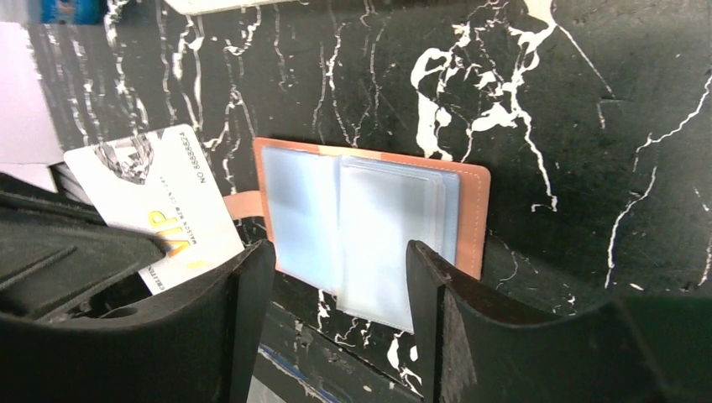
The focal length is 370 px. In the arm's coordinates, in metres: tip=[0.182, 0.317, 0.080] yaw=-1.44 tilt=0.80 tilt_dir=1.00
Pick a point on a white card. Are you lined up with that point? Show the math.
White card: at (144, 175)
Going straight down, the gripper lands at: (405, 207)
Error right in the picture ≈ -0.078 m
Error up in the picture ≈ 0.024 m
Picture right, in the arm's axes = (cos(yaw), sin(yaw)) = (cos(-1.44), sin(-1.44)) = (0.130, -0.991)
Picture up, in the arm's axes = (-sin(yaw), cos(yaw)) = (0.991, 0.130)
Move = error right × picture right + error up × picture up = -0.078 × (0.130, -0.991) + 0.024 × (0.991, 0.130) = (0.014, 0.080) m
New position = tip + move = (0.182, 0.317) + (0.014, 0.080) = (0.196, 0.397) m
Distance to move = √(0.014² + 0.080²) = 0.081 m
Lined up (within 0.02 m)? 0.081 ≥ 0.02, so no
